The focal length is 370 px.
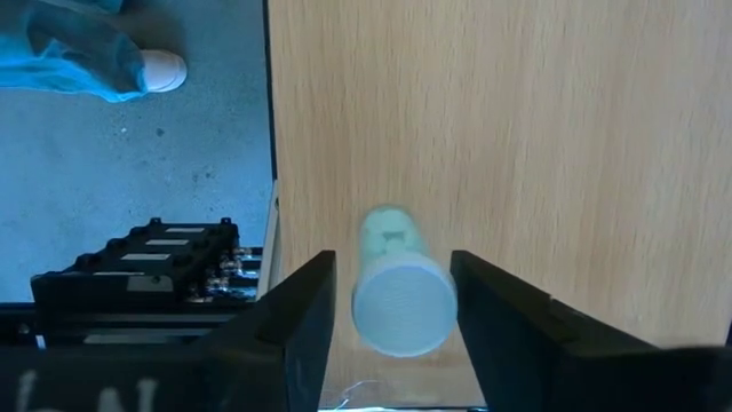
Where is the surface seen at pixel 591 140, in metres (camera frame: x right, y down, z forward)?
(0.083, -0.023, 0.133)

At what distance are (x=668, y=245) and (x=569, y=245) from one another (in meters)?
0.040

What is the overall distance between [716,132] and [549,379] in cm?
13.1

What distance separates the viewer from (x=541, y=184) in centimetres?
13.7

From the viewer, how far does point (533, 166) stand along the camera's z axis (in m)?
0.135

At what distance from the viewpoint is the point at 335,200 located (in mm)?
138

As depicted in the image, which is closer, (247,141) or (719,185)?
(719,185)

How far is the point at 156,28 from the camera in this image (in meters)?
1.018

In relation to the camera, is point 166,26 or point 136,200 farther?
point 136,200

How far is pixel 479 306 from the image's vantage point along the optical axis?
0.088m

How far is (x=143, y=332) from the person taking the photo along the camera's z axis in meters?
0.299

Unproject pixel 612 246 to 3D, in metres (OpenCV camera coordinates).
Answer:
(0.098, 0.017, 0.143)

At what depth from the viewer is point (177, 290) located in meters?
0.320

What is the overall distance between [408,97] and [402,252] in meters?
0.067

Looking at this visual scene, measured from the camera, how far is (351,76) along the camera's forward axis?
0.418ft

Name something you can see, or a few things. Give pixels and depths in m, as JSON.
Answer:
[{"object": "shelf", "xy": [516, 136], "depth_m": 0.132}, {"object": "pale green medicine bottle", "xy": [394, 269], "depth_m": 0.081}]

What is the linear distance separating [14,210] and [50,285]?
1.214m
